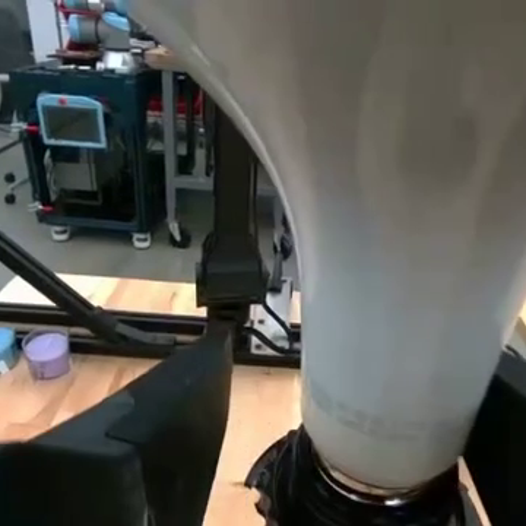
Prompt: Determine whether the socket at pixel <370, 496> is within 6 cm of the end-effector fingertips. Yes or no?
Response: Yes

